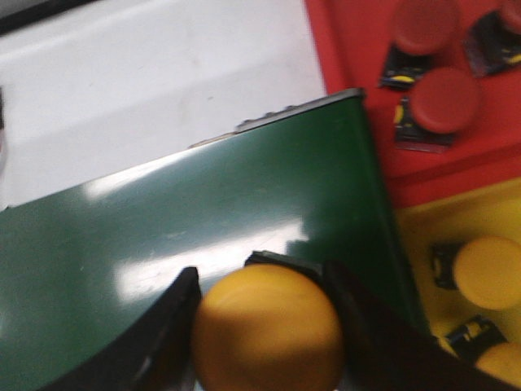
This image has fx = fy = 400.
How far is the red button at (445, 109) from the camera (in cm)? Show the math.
Actual size ~ 3.6 cm
Endpoints: (445, 68), (445, 133)
Size in pixels = 133 - 68 = 65 px
Depth = focal length * actual size / size in pixels = 400 * 3.6 / 65 = 22.2 cm
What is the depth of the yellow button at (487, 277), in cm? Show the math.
Actual size ~ 3.7 cm
Endpoints: (487, 236), (487, 308)
Size in pixels = 308 - 236 = 72 px
Depth = focal length * actual size / size in pixels = 400 * 3.7 / 72 = 20.6 cm
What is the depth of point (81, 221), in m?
0.263
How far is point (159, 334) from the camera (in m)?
0.078
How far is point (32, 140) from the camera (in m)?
0.360
